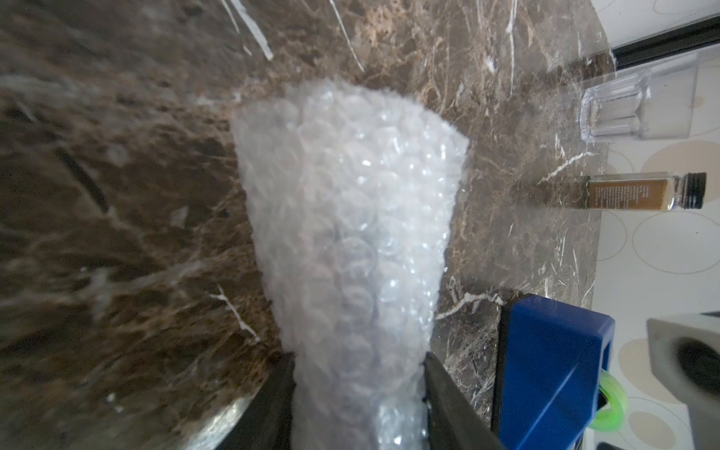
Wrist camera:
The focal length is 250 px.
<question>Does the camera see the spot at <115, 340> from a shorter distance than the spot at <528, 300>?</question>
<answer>yes</answer>
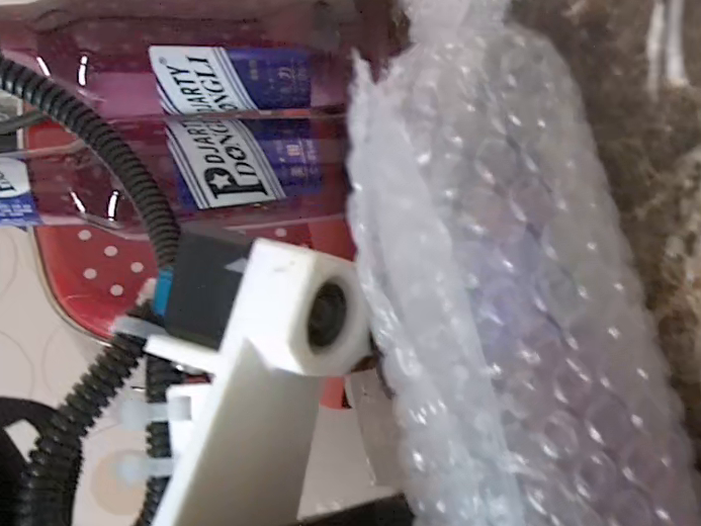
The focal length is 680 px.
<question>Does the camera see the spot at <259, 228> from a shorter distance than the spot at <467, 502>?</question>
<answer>no</answer>
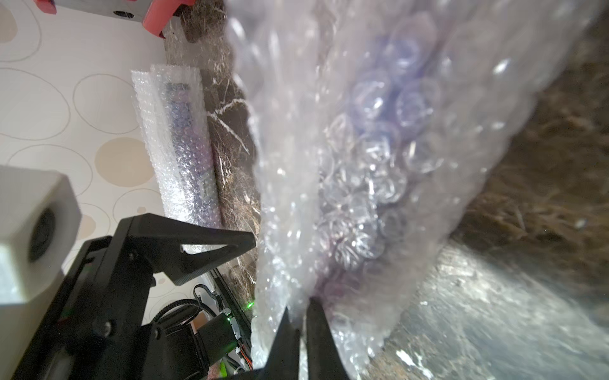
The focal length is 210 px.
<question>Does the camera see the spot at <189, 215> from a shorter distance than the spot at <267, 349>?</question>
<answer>no</answer>
